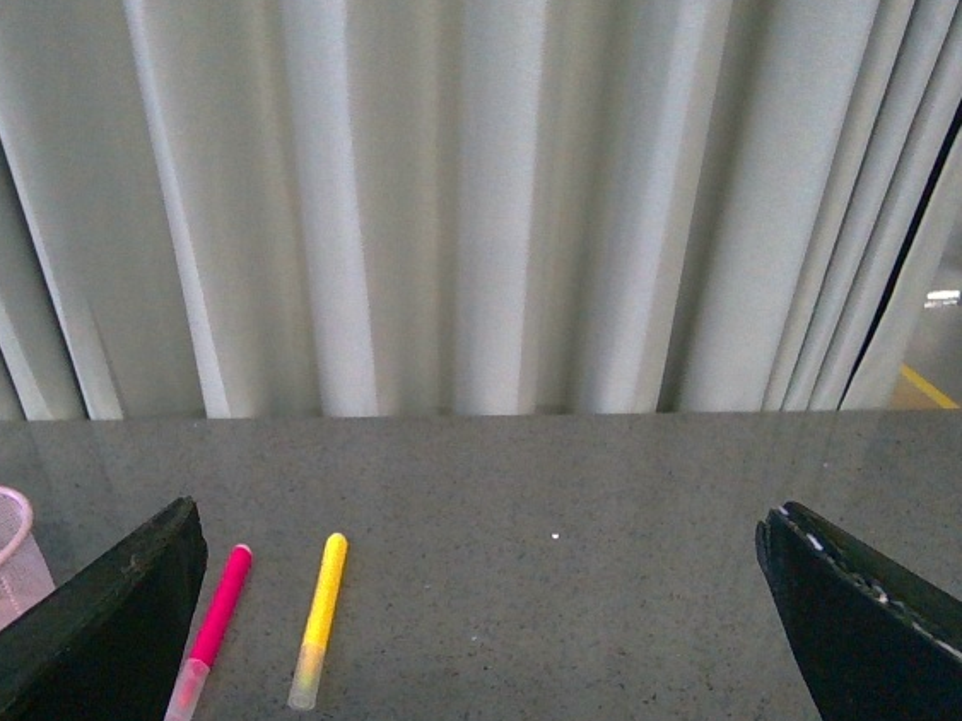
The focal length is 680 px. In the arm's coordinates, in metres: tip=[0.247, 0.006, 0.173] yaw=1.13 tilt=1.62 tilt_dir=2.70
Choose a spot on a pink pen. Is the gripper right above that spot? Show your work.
Pink pen: at (193, 675)
Spot straight below the gripper: below the image
Gap right in the image ≈ -0.146 m
Gap up in the image ≈ 0.193 m
Image right, in the arm's axes = (cos(yaw), sin(yaw)) = (cos(1.13), sin(1.13)) = (0.427, 0.904)
Image up, in the arm's axes = (-sin(yaw), cos(yaw)) = (-0.904, 0.427)
Move = gap right * image right + gap up * image up = -0.146 * (0.427, 0.904) + 0.193 * (-0.904, 0.427) = (-0.237, -0.050) m
New position = tip + move = (0.247, 0.006) + (-0.237, -0.050) = (0.010, -0.044) m
Distance to move = sqrt((-0.237)^2 + (-0.050)^2) = 0.242 m
Lined up (within 0.02 m)? 0.242 >= 0.02, so no
